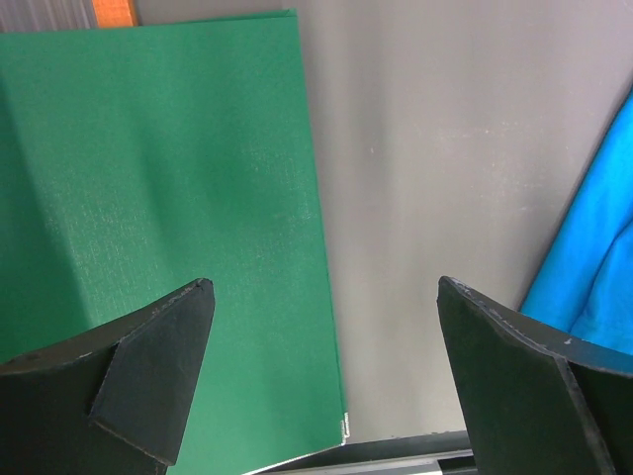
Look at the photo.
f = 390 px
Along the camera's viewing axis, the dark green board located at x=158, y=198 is 22.4 centimeters out.
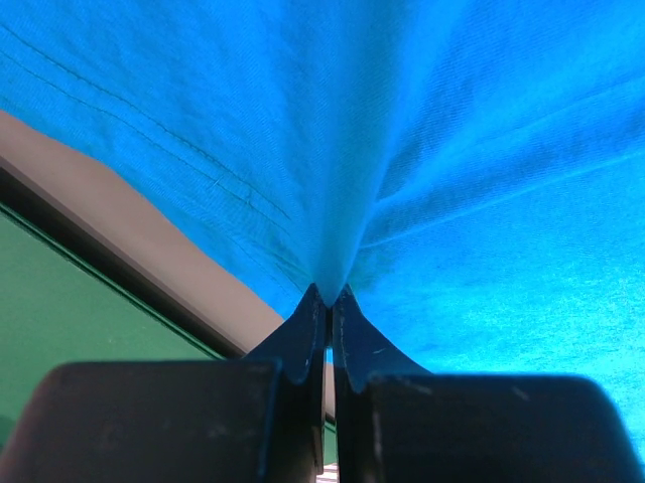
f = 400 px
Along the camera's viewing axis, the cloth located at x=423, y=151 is 10.2 centimeters out.
